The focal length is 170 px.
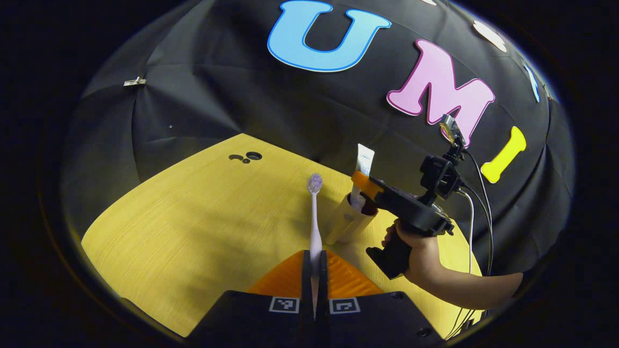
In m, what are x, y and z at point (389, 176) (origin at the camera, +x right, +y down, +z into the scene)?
(0.295, 0.011, 0.582)

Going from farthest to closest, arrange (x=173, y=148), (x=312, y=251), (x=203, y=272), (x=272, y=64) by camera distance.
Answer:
(x=173, y=148)
(x=272, y=64)
(x=203, y=272)
(x=312, y=251)

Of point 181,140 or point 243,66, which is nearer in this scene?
point 243,66

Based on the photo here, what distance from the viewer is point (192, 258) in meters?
0.192

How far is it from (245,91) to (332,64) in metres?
0.294

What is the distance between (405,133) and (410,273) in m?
0.456

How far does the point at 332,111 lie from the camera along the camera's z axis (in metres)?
0.490

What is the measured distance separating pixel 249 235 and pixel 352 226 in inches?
7.66

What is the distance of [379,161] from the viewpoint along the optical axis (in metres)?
0.557

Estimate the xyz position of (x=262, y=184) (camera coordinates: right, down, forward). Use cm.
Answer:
(-11.9, 3.1, 42.5)

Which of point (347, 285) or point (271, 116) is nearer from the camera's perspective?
point (347, 285)

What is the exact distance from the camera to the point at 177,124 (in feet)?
1.507

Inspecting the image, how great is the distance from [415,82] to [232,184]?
1.923 feet

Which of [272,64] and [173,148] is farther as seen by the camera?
[173,148]

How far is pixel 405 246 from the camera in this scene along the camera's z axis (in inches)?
7.25

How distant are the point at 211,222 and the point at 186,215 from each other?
0.182 feet

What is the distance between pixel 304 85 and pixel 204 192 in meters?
0.424

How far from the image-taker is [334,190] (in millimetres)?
517

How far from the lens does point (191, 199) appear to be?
292 mm

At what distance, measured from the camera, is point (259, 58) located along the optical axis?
1.330ft

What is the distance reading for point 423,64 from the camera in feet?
1.011

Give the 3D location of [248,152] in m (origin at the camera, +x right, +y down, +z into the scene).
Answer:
(-0.202, -0.080, 0.538)

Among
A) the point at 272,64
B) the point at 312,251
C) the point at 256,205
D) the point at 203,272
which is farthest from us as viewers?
the point at 272,64
